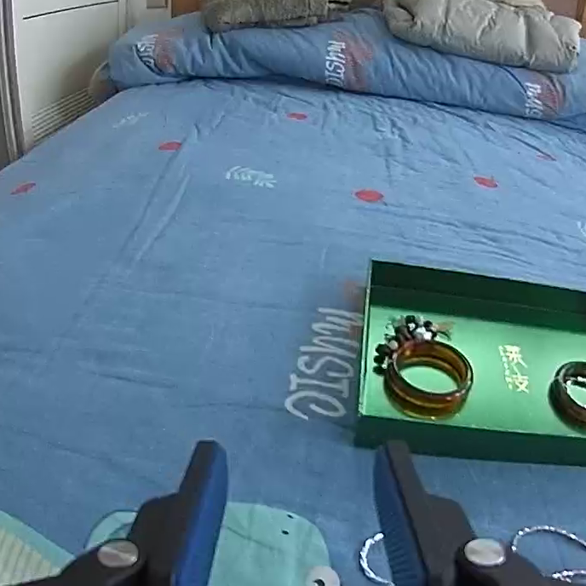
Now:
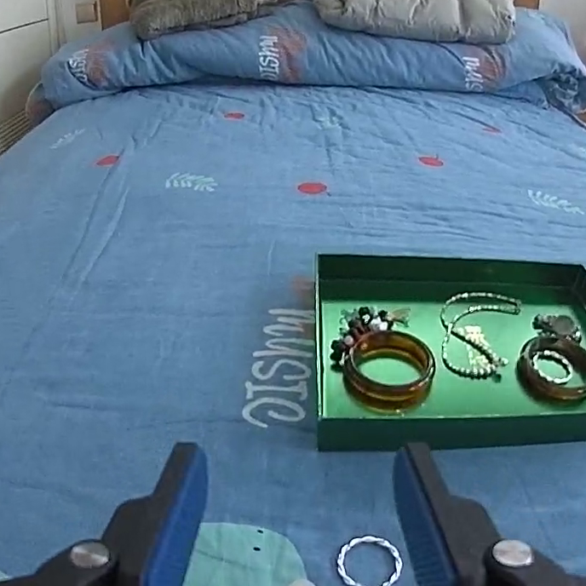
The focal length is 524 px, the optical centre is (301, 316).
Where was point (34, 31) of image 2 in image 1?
[104, 10]
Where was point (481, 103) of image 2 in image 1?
[539, 130]
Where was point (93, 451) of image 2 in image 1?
[135, 423]
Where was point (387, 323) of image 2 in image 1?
[432, 333]
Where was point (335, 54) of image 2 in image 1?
[400, 67]
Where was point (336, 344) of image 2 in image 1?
[381, 348]
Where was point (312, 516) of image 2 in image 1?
[341, 508]
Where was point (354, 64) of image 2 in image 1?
[419, 78]
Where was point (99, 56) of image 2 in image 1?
[167, 43]
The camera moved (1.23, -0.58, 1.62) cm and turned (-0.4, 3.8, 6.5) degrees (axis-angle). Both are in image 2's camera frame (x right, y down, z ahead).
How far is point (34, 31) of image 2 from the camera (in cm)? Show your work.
Same point in image 1: (104, 10)
Lens distortion: too large to triangulate
Depth ~ 147.4 cm
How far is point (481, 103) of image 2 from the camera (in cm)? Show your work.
Same point in image 1: (539, 130)
Lens distortion: too large to triangulate
Depth ~ 124.1 cm
